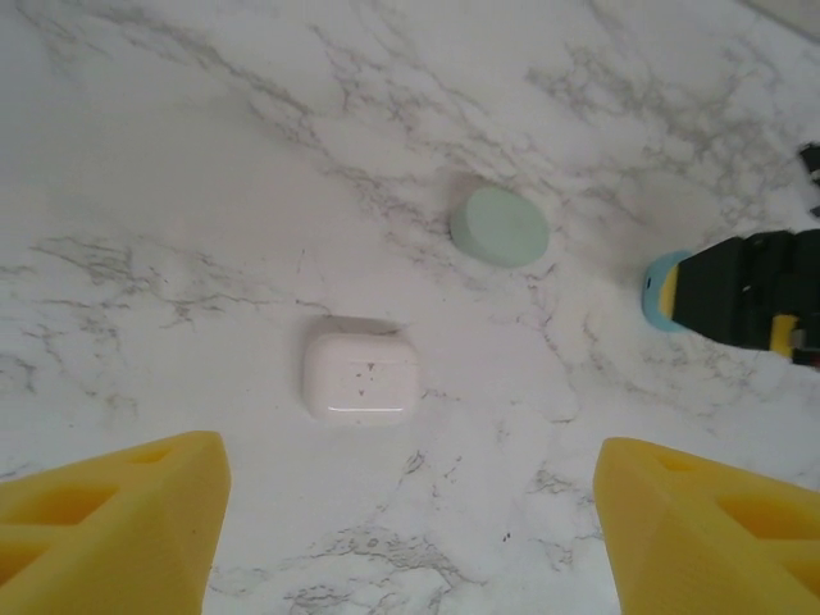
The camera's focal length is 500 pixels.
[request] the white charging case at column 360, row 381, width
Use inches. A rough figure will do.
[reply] 2 in
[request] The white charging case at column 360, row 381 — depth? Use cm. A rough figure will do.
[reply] 24 cm
